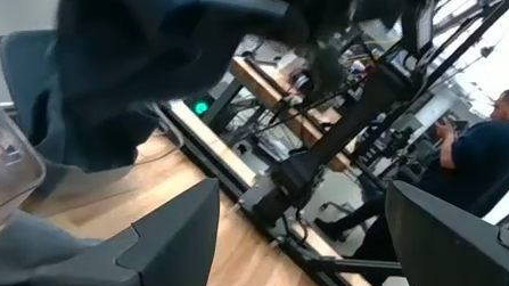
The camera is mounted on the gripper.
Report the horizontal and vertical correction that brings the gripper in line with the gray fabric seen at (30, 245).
left by 25.9 centimeters and down by 17.4 centimeters
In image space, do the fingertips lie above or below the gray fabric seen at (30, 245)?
above
